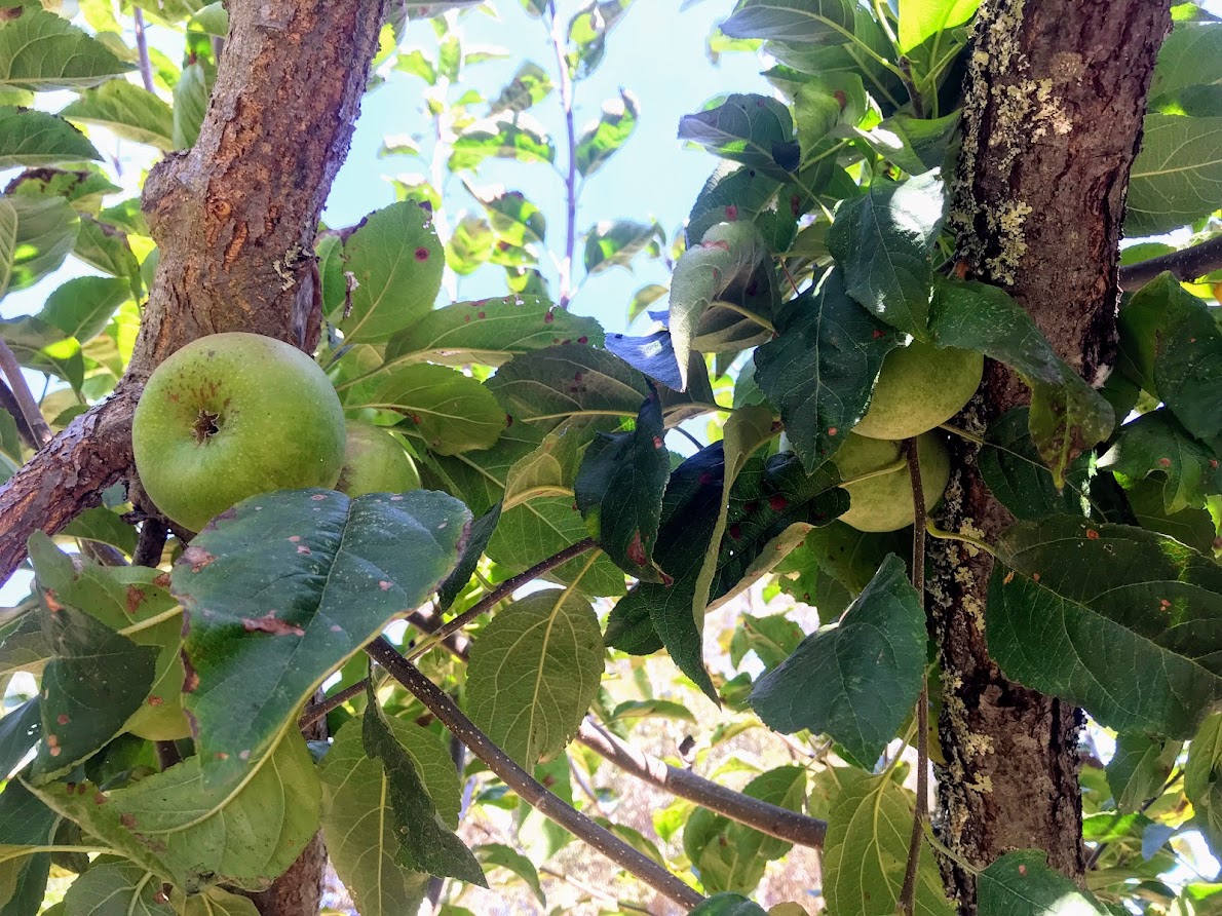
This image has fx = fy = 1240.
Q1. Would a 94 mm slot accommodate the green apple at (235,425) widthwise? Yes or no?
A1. Yes.

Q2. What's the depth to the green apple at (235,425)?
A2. 429 mm.

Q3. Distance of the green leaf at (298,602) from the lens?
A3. 335 mm.

